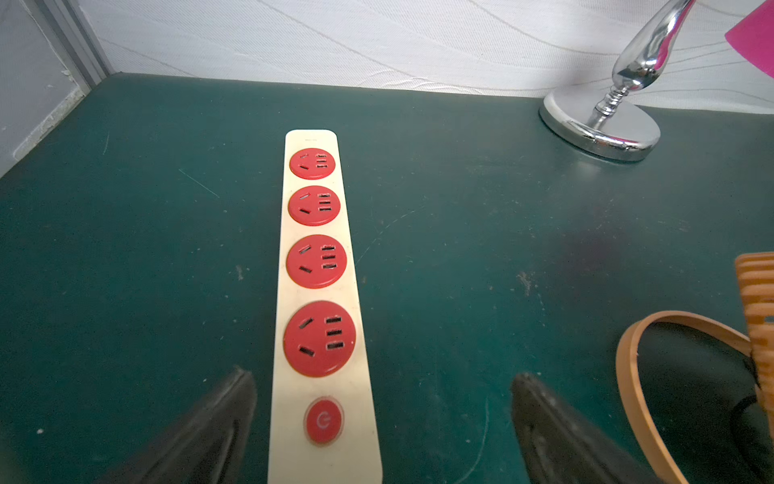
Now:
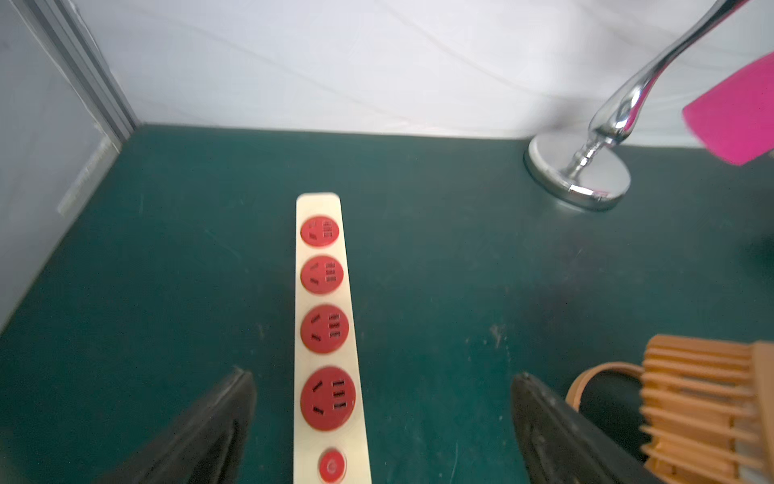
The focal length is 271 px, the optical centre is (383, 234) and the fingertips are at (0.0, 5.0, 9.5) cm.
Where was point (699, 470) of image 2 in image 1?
out of view
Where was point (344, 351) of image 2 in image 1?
[341, 286]
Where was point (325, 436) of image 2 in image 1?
[315, 382]
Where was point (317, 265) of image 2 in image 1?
[309, 195]
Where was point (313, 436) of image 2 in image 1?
[299, 382]
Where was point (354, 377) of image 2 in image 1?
[354, 314]
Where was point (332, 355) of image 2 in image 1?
[325, 288]
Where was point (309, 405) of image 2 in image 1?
[294, 344]
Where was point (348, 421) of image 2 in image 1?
[346, 365]
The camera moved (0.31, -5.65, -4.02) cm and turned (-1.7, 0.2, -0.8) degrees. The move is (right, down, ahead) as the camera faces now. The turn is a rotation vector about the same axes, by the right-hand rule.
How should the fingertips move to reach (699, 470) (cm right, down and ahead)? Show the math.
Same point in image 1: out of view, so can't triangulate
Depth by eye ≈ 13.5 cm
Right of the camera ≈ 15.8 cm
Down from the camera ≈ 11.0 cm
From the fingertips = (right, down, depth) - fingertips = (15.8, 11.0, 13.5) - (0.0, 5.0, 9.5) = (15.8, 6.0, 4.0) cm
Between the fingers? no
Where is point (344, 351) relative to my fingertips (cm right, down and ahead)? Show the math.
Same point in image 1: (341, 286)
Lens distortion: small
Without the rotation = (341, 286) rotated by (1.7, -0.2, 0.8) degrees = (340, 277)
Shift in y = 277 - 351 = -74 px
Pixels from centre = 277 - 234 = 43 px
Depth = (focal length · move down - pixels from centre · move ahead) / shift = (271 · (-5.65) - 43 · (-4.02)) / (-74) = (-1531.15 - (-172.86)) / (-74) = -1358.29 / (-74) = 18.4 cm
Right of the camera ≈ -2.6 cm
Down from the camera ≈ 7.4 cm
From the fingertips = (right, down, depth) - fingertips = (-2.6, 7.4, 18.4) - (0.0, 5.0, 9.5) = (-2.6, 2.4, 8.9) cm
Between the fingers? no
